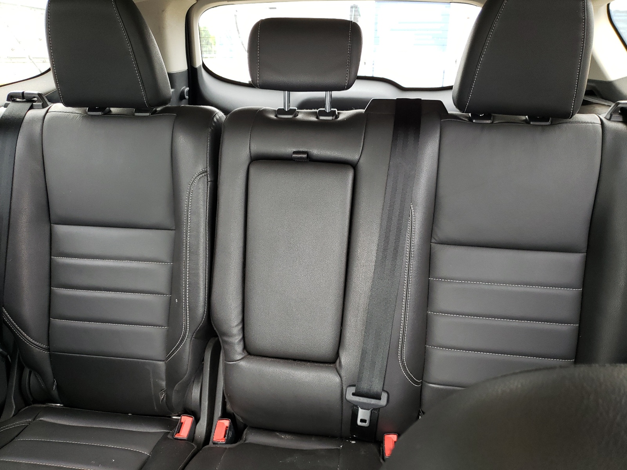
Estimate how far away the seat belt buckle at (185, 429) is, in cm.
88.3
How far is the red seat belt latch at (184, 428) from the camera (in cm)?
88.3
